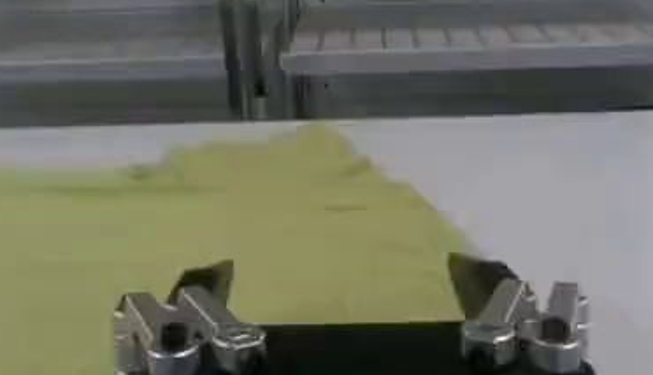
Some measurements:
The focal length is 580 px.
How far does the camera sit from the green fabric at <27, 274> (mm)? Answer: Roughly 365 mm.
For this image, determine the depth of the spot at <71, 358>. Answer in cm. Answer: Roughly 30 cm.
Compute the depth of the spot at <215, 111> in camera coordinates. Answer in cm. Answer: Roughly 138 cm.
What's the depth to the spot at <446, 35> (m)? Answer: Roughly 1.05 m.
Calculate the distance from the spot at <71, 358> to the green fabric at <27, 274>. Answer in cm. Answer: Roughly 9 cm.
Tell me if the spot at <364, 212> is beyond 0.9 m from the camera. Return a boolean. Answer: False
